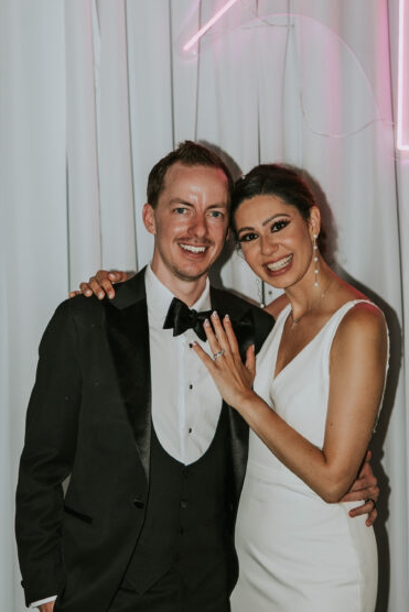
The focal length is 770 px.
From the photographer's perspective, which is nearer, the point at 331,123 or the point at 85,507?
the point at 85,507

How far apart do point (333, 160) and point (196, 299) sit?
0.68m

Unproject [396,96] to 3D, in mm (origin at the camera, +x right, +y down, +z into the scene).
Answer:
(587, -642, 2269)

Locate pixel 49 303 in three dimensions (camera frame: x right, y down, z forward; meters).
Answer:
(-0.46, -0.01, 2.31)

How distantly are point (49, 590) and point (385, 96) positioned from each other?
1600mm

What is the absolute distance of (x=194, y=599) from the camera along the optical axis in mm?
1807

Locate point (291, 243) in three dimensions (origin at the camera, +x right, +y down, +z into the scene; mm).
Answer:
(207, -149, 1809)

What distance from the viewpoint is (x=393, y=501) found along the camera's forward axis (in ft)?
7.87

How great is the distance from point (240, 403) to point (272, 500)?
10.3 inches

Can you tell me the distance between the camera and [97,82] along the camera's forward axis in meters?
2.23

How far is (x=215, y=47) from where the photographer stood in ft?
7.29

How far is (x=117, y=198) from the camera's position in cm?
222

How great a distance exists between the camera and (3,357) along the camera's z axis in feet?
7.68

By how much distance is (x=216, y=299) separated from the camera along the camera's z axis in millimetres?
1998

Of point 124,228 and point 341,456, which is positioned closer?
point 341,456

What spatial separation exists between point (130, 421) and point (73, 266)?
649mm

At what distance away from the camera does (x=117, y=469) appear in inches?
69.5

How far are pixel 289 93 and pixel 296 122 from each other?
92 mm

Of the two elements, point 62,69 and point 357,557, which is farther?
point 62,69

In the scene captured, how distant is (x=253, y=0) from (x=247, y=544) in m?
1.51

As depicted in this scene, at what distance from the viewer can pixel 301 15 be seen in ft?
7.24
